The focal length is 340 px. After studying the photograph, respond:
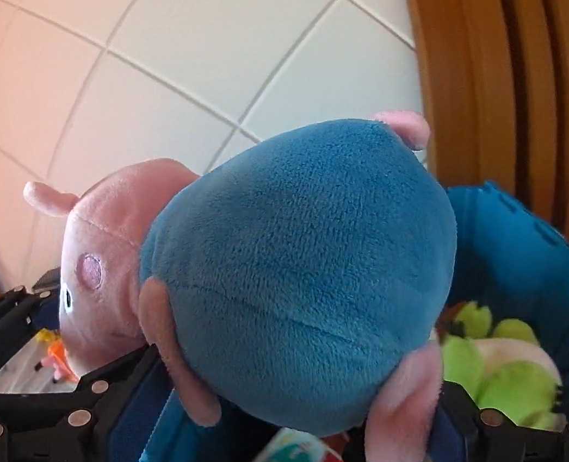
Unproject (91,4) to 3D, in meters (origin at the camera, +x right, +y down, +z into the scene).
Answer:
(-0.488, -0.594, 0.606)

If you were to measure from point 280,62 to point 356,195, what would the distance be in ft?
2.352

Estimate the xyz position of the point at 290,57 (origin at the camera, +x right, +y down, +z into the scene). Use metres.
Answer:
(0.012, -0.392, 0.685)

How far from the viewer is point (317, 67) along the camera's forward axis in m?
0.693

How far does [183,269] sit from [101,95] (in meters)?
0.833

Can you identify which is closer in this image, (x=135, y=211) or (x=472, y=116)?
(x=135, y=211)

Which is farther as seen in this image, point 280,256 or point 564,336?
point 564,336

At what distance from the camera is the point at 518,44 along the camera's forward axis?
0.531 metres

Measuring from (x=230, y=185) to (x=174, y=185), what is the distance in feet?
0.146

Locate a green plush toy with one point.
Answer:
(504, 364)

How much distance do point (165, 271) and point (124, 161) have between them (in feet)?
2.617

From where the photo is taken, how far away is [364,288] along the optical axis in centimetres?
7.4

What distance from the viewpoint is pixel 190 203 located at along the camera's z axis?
0.093m

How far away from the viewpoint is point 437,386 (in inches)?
3.06

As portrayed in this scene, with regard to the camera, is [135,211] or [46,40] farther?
[46,40]

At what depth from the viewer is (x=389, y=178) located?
3.13 inches

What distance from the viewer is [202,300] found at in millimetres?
80

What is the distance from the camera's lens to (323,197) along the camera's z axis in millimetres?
79
